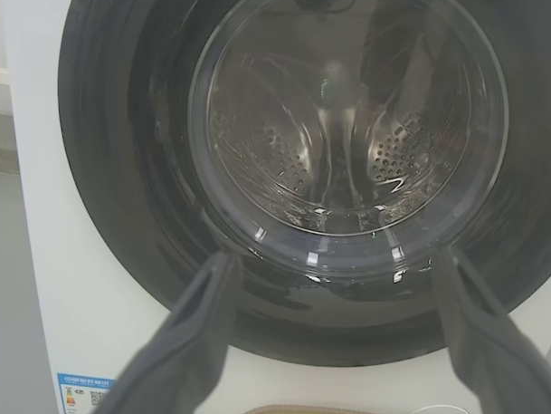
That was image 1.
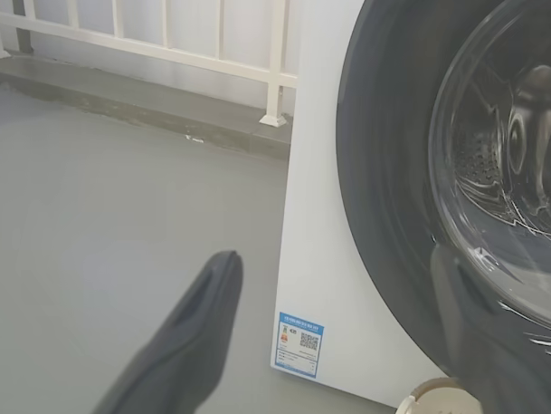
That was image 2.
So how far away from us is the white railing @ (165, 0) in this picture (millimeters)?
That's 1527 millimeters.
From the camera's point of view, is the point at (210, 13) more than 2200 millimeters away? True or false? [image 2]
False.
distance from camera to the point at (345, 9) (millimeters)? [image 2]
Maybe 433 millimeters.
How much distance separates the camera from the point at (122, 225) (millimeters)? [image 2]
I'd say 1086 millimeters.
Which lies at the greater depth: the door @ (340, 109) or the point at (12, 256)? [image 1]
It would be the point at (12, 256).
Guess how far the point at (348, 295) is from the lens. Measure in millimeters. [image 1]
Roughly 471 millimeters from the viewpoint.
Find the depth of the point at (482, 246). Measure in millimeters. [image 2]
Maybe 496 millimeters.
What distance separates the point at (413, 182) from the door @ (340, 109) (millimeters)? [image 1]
Around 112 millimeters, point to point.
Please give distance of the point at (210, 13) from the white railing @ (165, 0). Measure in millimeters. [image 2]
Roughly 156 millimeters.
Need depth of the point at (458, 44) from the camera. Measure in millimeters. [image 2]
Its depth is about 412 millimeters.
